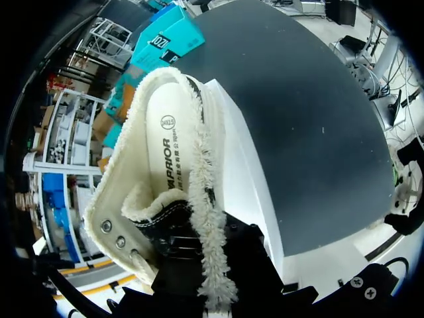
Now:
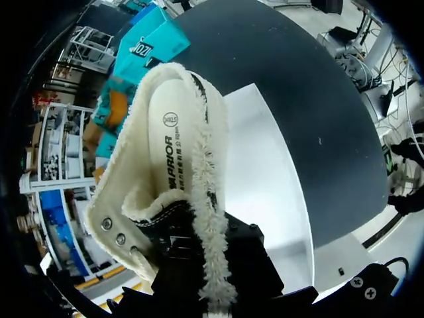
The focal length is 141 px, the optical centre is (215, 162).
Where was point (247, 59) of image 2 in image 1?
[257, 59]
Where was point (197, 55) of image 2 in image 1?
[210, 53]
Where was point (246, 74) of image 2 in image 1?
[255, 73]
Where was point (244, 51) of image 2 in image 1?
[255, 51]
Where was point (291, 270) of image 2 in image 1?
[283, 280]
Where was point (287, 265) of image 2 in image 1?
[279, 274]
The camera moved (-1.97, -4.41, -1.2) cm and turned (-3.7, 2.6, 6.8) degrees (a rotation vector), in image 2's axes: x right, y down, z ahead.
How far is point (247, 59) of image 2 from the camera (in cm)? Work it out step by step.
Same point in image 1: (257, 59)
Lens distortion: too large to triangulate
Estimated depth ≈ 31.1 cm
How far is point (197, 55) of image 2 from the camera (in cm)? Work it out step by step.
Same point in image 1: (210, 53)
Lens distortion: too large to triangulate
Estimated depth ≈ 37.7 cm
